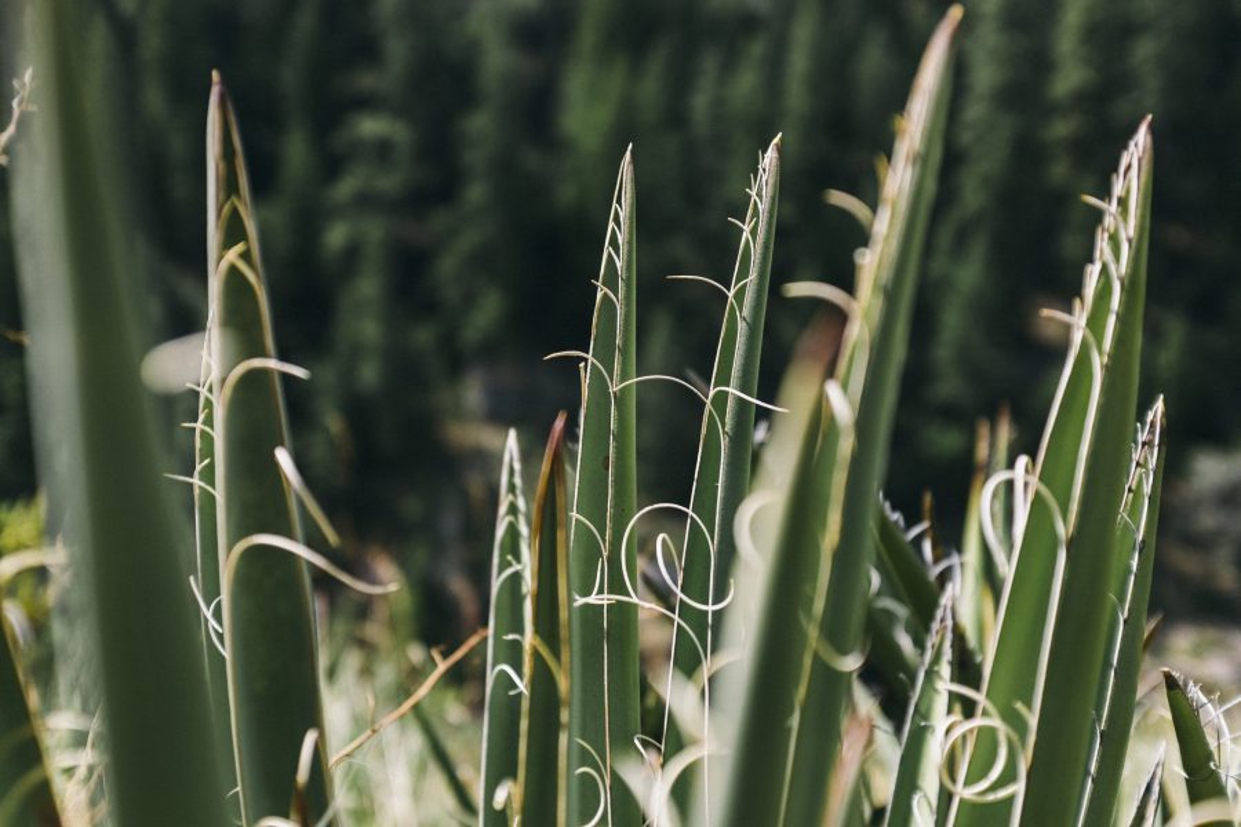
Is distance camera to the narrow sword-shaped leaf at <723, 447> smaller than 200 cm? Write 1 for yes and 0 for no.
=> 1
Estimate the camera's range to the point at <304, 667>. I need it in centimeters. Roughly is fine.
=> 56
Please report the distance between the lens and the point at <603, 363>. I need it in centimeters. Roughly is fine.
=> 63
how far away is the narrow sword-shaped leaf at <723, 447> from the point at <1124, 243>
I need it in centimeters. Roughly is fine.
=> 16
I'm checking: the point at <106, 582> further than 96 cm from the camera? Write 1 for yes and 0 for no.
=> 0
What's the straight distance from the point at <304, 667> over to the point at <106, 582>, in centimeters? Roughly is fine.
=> 13
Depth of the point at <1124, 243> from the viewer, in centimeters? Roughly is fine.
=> 55
